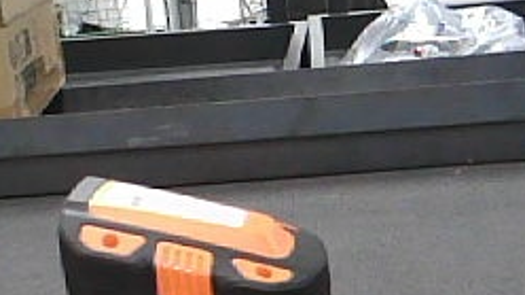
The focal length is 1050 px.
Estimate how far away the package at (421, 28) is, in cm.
171.3
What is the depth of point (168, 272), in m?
0.385
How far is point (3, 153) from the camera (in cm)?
99.7
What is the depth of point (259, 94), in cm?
120.9
